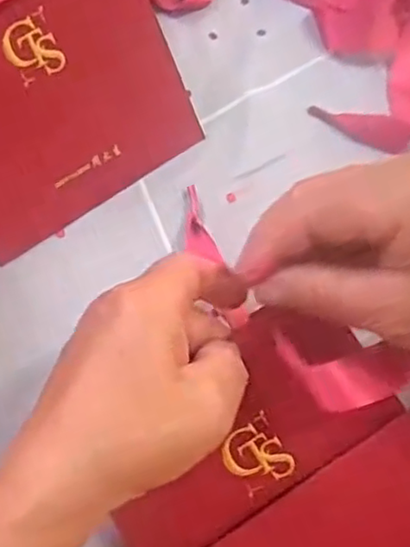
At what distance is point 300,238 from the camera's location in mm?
250

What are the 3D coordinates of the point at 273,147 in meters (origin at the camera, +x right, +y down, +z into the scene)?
(0.037, -0.073, 0.375)

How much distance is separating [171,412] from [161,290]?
0.047 metres

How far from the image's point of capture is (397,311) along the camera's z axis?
9.52 inches

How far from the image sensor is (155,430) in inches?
8.51

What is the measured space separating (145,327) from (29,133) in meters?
0.147

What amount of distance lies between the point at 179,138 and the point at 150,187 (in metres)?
0.032

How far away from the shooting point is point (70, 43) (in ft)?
1.033

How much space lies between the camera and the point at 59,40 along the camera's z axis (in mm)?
312

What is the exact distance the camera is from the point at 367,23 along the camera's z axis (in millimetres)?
409

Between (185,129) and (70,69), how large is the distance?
0.245 feet

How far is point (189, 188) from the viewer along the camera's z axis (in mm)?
351

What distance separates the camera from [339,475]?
0.950ft

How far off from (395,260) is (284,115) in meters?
0.173

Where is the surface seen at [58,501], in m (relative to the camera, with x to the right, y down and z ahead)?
(-0.048, 0.074, 0.198)

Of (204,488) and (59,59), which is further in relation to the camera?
(59,59)

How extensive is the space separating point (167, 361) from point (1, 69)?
6.97 inches

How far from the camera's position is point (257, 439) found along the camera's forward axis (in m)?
0.283

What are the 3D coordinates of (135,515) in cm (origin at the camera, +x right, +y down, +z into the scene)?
(-3.1, 10.5, 27.0)
